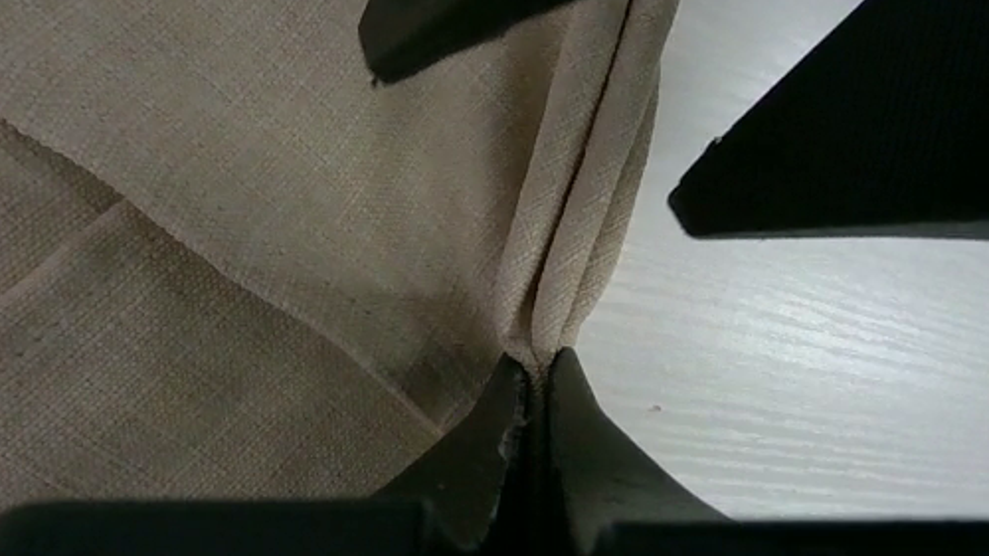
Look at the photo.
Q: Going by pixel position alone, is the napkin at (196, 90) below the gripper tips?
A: no
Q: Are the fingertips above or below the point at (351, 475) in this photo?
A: above
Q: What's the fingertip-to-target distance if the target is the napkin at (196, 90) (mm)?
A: around 78 millimeters
